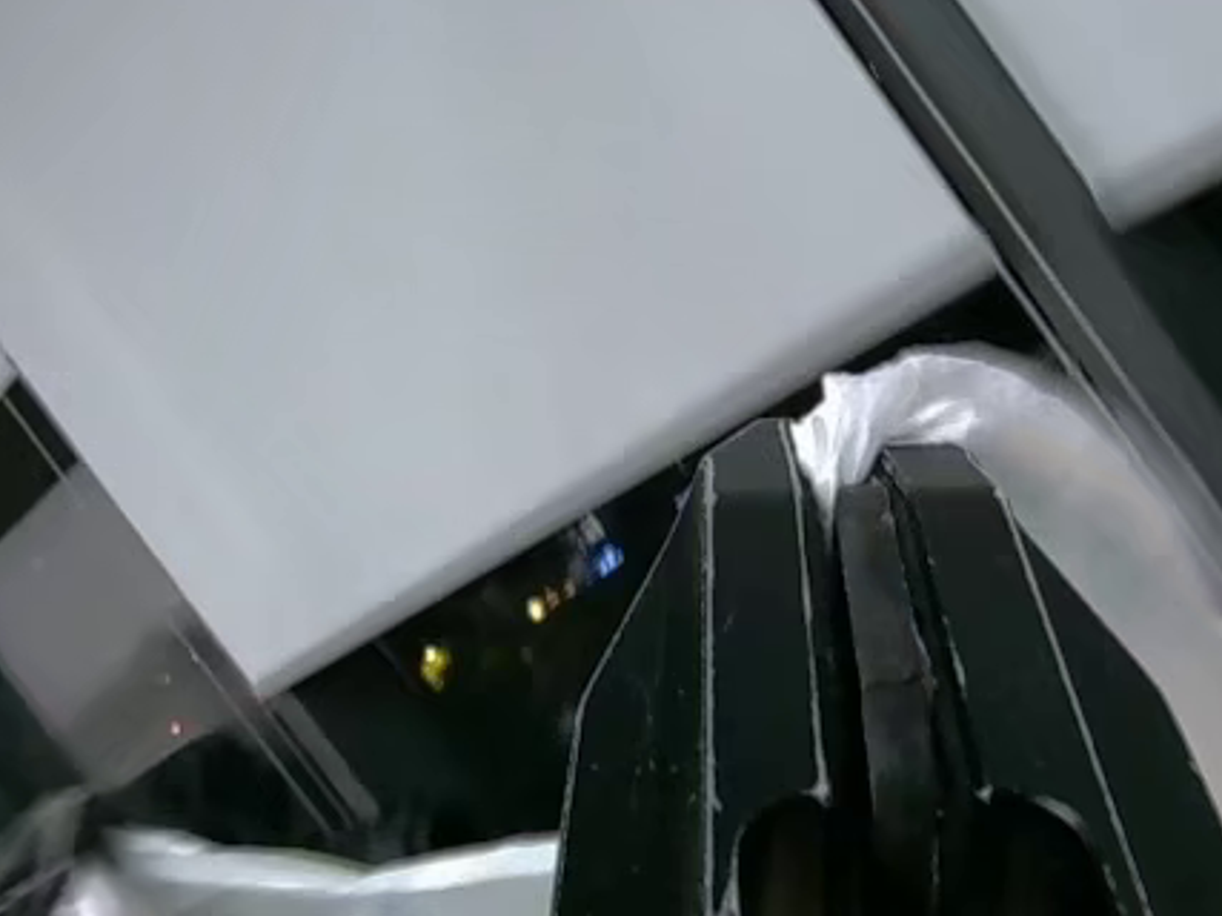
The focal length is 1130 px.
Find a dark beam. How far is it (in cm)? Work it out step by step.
Position in the image: (945, 127)
Opposite edges: (940, 170), (1032, 107)
Size in pixels = √((1032 − 940)² + (170 − 107)²) = 112 px
Actual size ≈ 6.8 cm
Depth = focal length × actual size / size in pixels = 1130 × 6.8 / 112 = 68.6 cm
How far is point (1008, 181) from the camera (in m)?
0.695
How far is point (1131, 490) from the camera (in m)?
0.120
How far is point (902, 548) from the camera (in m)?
0.080
